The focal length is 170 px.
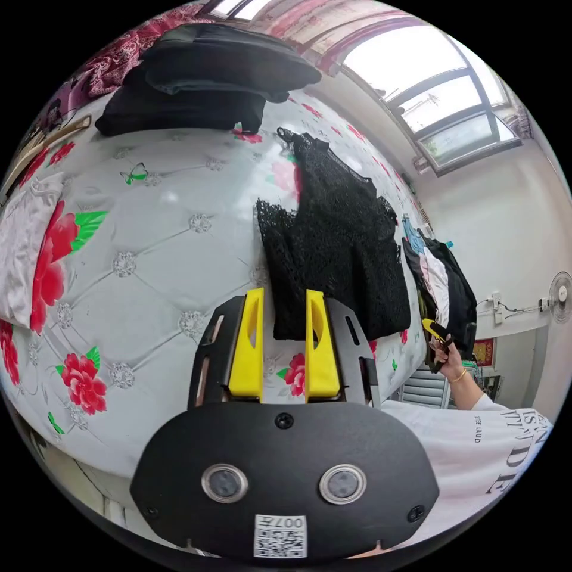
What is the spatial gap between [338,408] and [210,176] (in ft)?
1.301

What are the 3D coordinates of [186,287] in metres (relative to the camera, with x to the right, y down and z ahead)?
(-0.154, -0.005, 0.224)

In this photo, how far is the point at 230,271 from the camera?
26.8cm

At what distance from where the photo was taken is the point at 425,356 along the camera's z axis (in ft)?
2.502

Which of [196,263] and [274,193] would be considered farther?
[274,193]

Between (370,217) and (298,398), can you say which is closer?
(298,398)

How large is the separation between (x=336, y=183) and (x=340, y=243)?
0.815 ft

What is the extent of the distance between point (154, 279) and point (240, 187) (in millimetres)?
249

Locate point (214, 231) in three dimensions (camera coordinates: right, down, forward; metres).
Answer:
(-0.129, -0.102, 0.263)

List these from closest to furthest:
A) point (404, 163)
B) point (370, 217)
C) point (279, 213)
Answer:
point (279, 213) < point (370, 217) < point (404, 163)

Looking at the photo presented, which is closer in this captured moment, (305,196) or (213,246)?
(213,246)

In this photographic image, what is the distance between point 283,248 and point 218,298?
15.0cm

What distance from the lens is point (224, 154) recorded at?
0.302 meters

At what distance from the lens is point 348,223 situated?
463 millimetres

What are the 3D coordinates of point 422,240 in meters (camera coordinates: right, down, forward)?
(1.053, -0.398, 1.037)

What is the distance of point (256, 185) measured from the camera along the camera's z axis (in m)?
0.332

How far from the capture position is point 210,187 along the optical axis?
271 mm

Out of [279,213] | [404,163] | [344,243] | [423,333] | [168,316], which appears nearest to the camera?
[168,316]

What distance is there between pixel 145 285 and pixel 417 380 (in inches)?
112.73

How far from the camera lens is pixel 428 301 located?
740mm

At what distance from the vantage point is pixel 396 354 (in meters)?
0.513

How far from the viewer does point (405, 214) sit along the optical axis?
3.078ft

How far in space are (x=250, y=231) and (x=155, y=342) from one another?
0.812 feet
